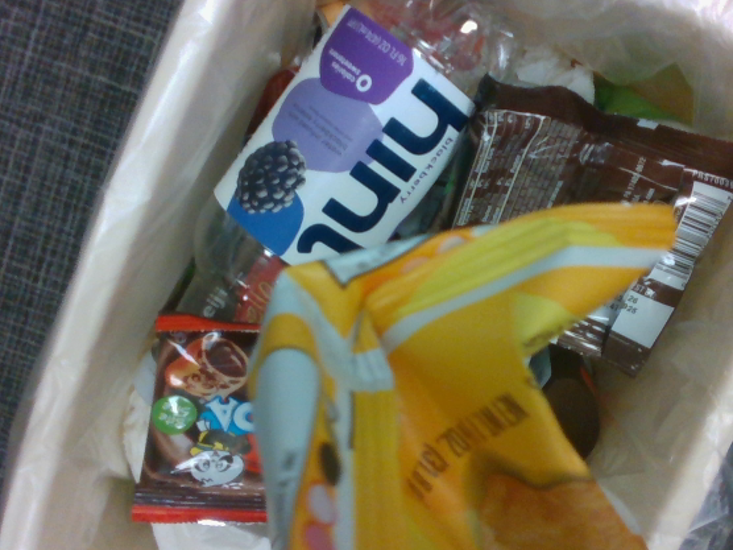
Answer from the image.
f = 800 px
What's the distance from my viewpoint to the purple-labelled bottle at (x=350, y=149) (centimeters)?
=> 24.3 cm
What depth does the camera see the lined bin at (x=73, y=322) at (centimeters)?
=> 22.3 cm
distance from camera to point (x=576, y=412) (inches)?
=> 11.7 in
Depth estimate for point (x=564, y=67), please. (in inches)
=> 10.7 in
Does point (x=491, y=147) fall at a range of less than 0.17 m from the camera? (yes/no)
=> no
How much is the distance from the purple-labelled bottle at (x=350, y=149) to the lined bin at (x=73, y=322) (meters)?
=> 0.093 m
